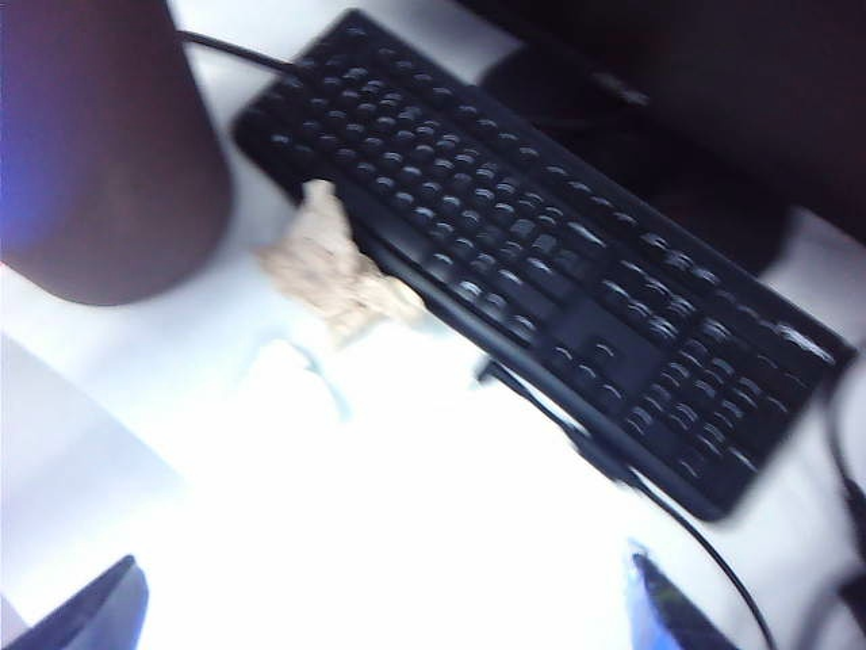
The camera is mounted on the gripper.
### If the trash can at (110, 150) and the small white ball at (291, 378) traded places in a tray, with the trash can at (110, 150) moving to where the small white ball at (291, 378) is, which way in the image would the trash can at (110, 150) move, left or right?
Right.

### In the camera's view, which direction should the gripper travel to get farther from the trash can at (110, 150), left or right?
Right.

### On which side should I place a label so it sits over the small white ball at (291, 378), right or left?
Left.

